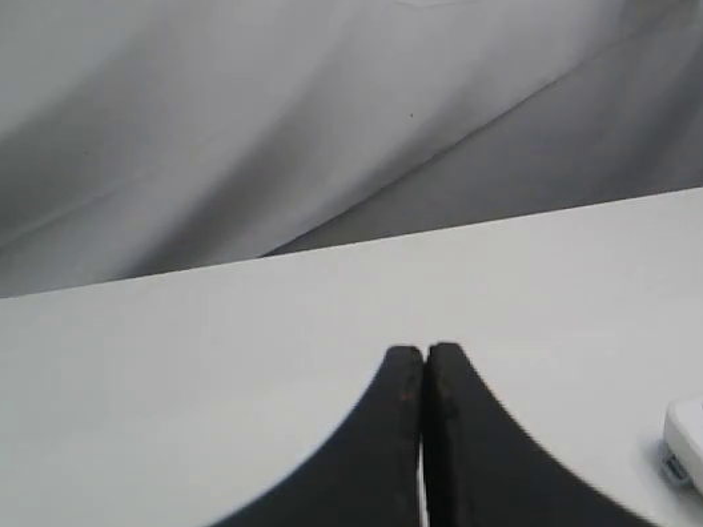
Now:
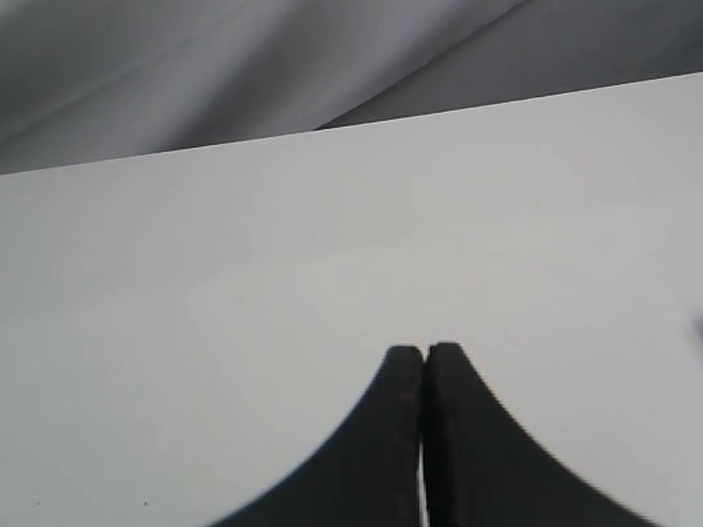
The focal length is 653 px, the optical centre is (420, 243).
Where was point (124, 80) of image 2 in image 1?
[98, 203]
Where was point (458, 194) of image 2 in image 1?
[422, 320]
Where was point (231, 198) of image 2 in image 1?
[202, 325]
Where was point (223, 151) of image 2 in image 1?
[195, 275]
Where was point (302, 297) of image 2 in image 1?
[273, 429]
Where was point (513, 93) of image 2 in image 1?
[472, 210]
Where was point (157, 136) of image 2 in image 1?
[128, 255]
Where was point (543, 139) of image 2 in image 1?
[500, 264]
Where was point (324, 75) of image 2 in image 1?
[293, 195]
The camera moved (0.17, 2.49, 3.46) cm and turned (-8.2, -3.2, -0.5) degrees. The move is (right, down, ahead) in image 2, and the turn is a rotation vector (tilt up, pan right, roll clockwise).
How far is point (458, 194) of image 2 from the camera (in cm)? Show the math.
Same point in image 1: (422, 320)
Lens distortion: small
Without the rotation = (422, 320) rotated by (8.2, 3.2, 0.5) degrees = (458, 226)
Disparity in y = 226 - 194 = 32 px
Pixels from centre = 226 - 243 = -17 px
Depth = (focal length × move down - pixels from centre × move ahead) / disparity = (653 × 2.49 - (-17) × 3.46) / 32 = (1625.97 - (-58.82)) / 32 = 1684.79 / 32 = 52.6 cm
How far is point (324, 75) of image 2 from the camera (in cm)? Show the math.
Same point in image 1: (293, 195)
Lens distortion: small
Without the rotation = (293, 195) rotated by (8.2, 3.2, 0.5) degrees = (329, 99)
Disparity in y = 99 - 75 = 24 px
Pixels from centre = 99 - 243 = -144 px
Depth = (focal length × move down - pixels from centre × move ahead) / disparity = (653 × 2.49 - (-144) × 3.46) / 24 = (1625.97 - (-498.24)) / 24 = 2124.21 / 24 = 88.5 cm
